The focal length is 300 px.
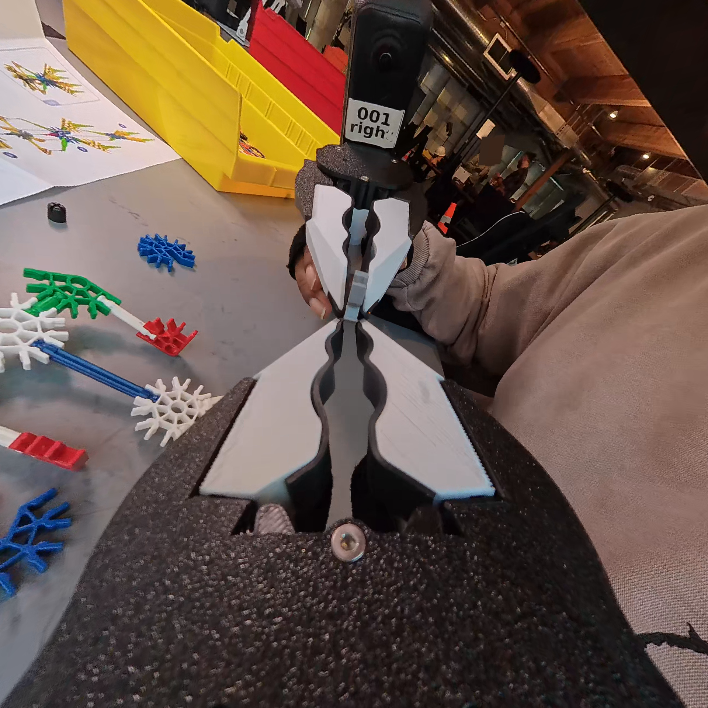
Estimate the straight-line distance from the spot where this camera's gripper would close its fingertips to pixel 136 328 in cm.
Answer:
13.6

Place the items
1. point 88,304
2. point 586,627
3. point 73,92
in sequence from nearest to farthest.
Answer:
point 586,627
point 88,304
point 73,92

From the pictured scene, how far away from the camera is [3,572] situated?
9.6 centimetres

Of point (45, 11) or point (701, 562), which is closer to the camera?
point (701, 562)

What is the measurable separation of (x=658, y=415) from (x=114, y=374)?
307 millimetres

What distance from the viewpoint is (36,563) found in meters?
0.101

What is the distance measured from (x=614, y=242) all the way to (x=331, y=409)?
0.333 m

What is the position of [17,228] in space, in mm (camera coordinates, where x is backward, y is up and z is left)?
(-180, 76, 204)

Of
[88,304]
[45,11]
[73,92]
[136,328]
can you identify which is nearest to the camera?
[88,304]

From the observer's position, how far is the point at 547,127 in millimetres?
4970

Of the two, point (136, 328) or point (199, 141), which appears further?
point (199, 141)

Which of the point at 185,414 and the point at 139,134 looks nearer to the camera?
the point at 185,414

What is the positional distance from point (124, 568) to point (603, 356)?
0.949ft

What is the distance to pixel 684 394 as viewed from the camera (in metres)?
0.171

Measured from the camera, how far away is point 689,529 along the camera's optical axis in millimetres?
135

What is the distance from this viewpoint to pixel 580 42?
3.829 m

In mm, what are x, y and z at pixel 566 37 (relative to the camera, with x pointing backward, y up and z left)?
(-3966, 4222, -2838)

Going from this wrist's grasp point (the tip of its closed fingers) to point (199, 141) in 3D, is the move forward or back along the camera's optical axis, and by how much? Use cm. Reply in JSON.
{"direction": "forward", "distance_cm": 17.3}

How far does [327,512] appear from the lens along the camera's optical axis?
0.175 metres

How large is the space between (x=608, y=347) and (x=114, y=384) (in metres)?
0.324

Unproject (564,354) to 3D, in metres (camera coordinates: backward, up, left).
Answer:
(-0.253, 0.000, -0.179)

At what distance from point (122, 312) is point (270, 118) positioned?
471 millimetres

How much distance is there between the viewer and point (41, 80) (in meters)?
0.280

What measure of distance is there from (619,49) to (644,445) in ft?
15.010

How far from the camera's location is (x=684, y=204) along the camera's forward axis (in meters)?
4.197

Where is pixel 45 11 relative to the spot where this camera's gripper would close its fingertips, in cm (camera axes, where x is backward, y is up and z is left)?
(-23.7, 43.4, 40.4)

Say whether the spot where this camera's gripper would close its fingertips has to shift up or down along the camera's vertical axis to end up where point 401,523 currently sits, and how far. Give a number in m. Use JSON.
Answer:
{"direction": "down", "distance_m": 0.118}
